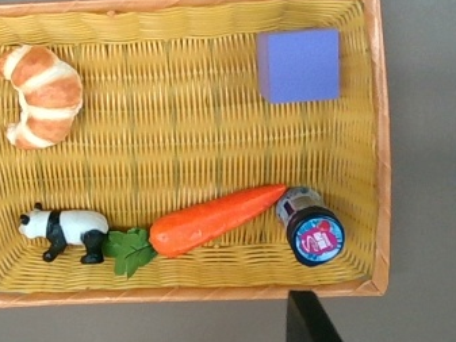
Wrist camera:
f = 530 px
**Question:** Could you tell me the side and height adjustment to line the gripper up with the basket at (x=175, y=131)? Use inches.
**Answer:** 0.8 to the right, 0.8 up

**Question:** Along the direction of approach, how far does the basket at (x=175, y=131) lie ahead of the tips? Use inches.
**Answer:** 14.5

